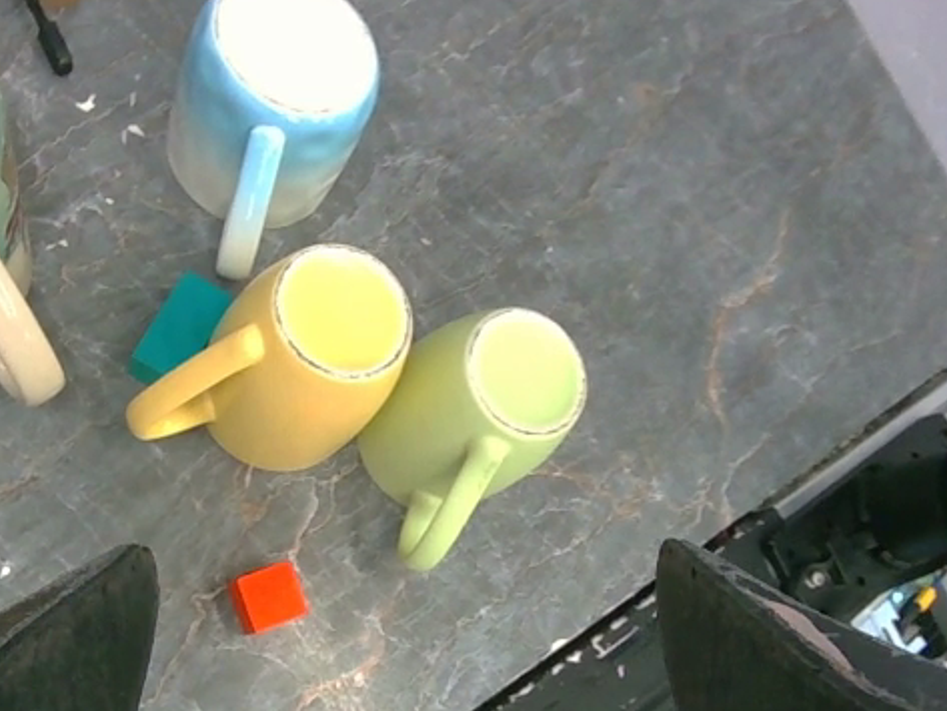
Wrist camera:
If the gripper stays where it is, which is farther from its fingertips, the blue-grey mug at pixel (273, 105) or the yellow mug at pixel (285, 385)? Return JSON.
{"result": "blue-grey mug"}
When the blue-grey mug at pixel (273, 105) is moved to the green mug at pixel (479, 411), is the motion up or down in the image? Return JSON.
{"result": "down"}
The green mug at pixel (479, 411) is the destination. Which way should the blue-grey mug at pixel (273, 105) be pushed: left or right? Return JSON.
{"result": "right"}
